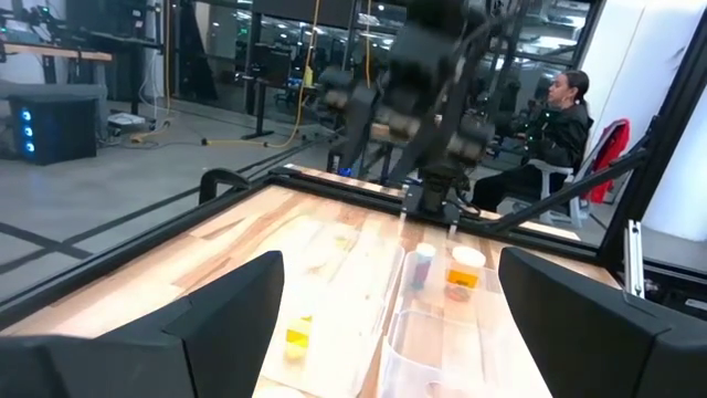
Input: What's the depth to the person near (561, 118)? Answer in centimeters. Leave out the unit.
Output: 199.0
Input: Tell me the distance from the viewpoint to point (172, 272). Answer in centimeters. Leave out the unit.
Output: 45.3
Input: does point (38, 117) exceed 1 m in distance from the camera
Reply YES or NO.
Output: YES
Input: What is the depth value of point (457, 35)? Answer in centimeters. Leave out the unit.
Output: 31.4
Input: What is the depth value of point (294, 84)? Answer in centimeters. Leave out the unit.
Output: 377.3
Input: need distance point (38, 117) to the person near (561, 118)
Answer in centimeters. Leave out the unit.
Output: 362.1
